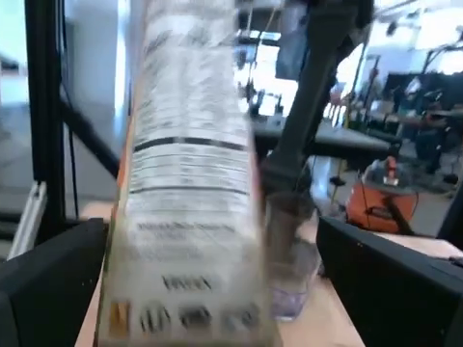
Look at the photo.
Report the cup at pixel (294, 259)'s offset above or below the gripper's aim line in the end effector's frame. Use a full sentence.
The up/down move of the end effector in its own frame that lines it up with the cup at pixel (294, 259) is 6.7 inches down.

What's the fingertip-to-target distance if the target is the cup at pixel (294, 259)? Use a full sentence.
From the end effector fingertips to the cup at pixel (294, 259) it is 11.9 inches.

